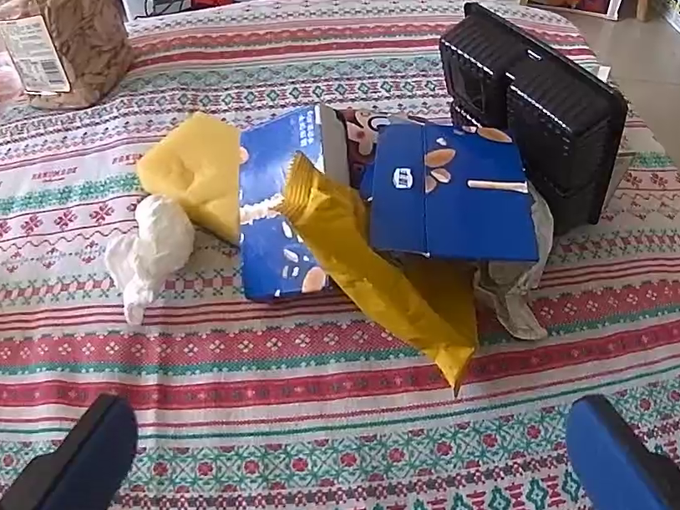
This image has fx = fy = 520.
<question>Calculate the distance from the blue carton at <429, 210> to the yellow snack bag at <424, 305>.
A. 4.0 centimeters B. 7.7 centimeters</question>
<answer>A</answer>
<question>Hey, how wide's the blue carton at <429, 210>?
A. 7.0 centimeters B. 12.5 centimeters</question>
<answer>A</answer>
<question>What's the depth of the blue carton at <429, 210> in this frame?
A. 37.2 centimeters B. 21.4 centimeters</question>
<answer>B</answer>
